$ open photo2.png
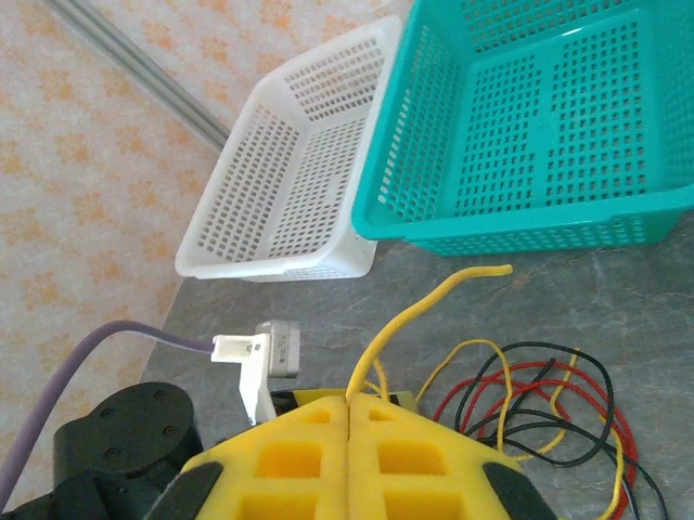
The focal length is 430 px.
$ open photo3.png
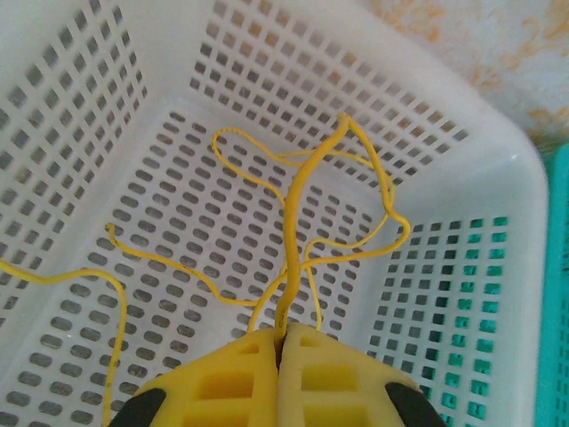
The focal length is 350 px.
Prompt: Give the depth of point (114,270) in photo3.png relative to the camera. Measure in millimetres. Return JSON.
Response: {"answer_mm": 200}

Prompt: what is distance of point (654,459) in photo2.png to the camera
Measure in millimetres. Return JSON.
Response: {"answer_mm": 265}

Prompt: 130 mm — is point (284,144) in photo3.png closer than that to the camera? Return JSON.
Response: {"answer": false}

